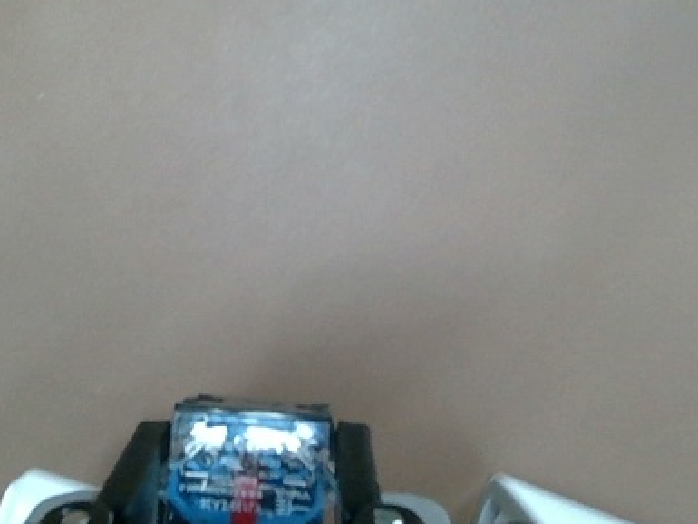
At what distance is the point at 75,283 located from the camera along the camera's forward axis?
1.250ft

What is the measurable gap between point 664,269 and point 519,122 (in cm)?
11.8

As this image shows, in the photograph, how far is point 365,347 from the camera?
0.40 m

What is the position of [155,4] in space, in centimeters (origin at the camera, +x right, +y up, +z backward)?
(-10.8, 14.3, -37.5)

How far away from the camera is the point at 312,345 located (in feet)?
1.30

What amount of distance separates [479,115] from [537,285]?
102 mm

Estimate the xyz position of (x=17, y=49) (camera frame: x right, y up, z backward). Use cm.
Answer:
(-18.4, 11.7, -36.9)

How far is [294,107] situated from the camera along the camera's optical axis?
38.6 cm

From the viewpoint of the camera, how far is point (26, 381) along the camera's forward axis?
382 millimetres

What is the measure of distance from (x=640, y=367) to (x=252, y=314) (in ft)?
0.73

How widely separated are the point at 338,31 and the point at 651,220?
0.683ft

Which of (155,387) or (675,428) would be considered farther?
(675,428)

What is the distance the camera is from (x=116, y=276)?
383mm

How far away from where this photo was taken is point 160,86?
378mm

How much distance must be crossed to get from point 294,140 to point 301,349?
116 mm

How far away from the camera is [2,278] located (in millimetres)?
377

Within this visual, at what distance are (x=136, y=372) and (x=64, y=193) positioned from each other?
0.11 metres

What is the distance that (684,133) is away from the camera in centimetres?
40.9

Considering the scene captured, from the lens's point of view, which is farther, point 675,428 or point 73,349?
point 675,428

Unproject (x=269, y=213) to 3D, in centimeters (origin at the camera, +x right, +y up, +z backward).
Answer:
(-4.5, 2.8, -38.9)

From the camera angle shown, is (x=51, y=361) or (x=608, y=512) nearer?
(x=51, y=361)
